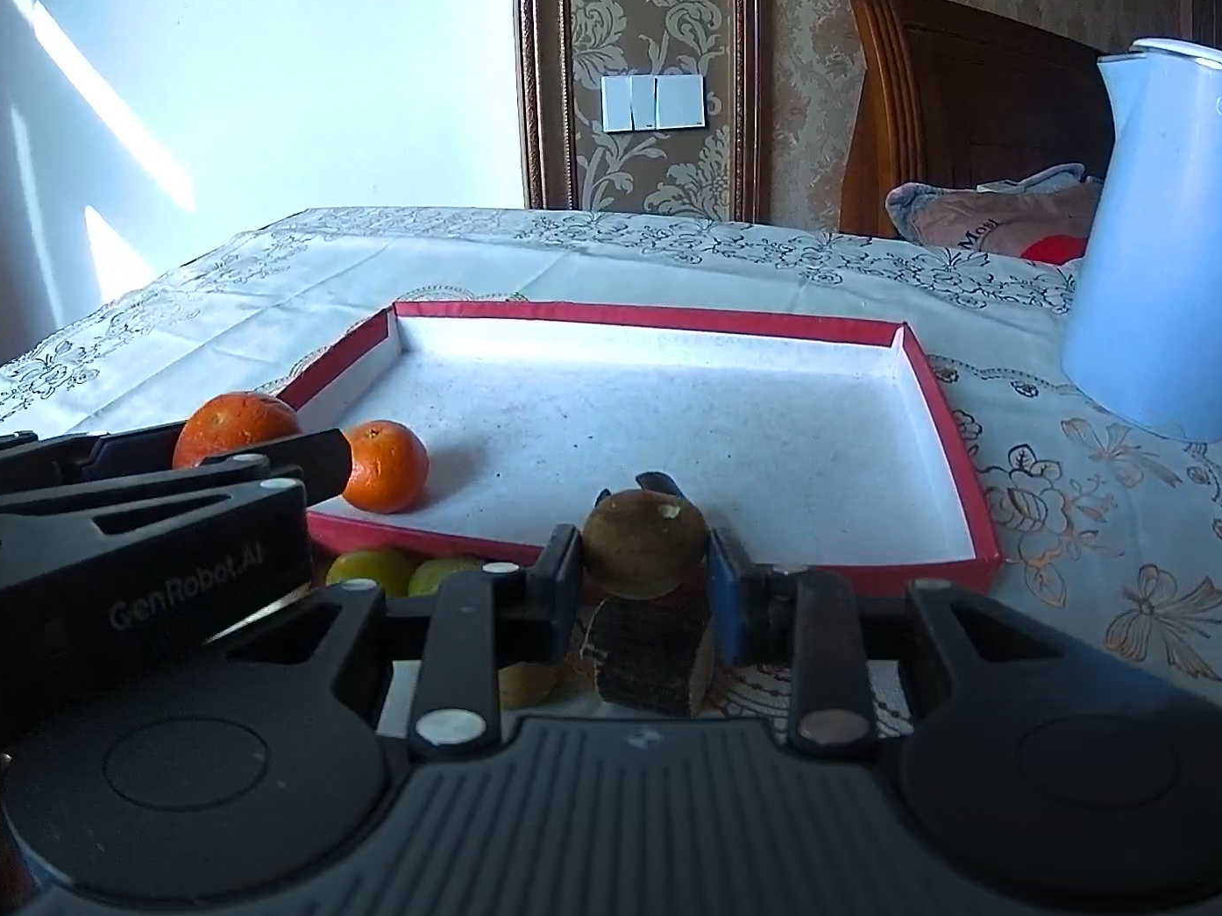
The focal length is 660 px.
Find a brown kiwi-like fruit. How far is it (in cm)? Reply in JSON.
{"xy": [644, 543], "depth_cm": 13.6}
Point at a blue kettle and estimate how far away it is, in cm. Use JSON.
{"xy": [1188, 246], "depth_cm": 27.1}
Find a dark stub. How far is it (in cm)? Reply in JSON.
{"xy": [653, 660], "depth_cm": 17.5}
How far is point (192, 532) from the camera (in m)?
0.077
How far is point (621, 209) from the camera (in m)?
1.045
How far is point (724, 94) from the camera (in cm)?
102.1
